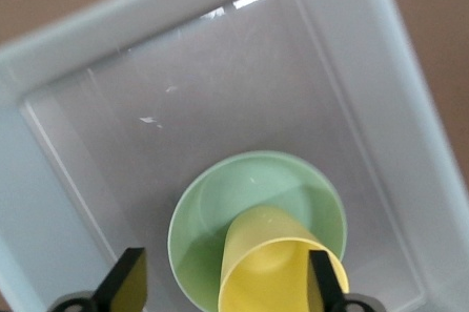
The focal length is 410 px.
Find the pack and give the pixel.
No pack in this image
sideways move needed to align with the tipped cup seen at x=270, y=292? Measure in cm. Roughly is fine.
right 2
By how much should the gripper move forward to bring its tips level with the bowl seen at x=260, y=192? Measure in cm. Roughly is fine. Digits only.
15
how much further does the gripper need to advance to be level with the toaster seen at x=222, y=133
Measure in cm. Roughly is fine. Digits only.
Not found
